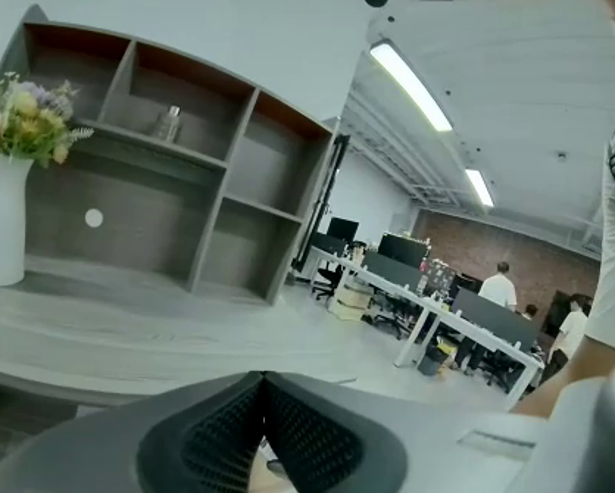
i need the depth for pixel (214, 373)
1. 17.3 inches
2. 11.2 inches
2

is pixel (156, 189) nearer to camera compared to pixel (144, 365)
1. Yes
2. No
2

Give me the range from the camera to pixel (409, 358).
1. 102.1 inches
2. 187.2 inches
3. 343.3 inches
1

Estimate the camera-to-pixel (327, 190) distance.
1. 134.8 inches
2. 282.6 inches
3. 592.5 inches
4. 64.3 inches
1

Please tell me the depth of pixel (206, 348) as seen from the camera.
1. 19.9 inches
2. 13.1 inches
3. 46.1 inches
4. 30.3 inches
2

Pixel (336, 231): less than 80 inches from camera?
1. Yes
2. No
2

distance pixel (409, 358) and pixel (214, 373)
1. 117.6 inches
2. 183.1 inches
1

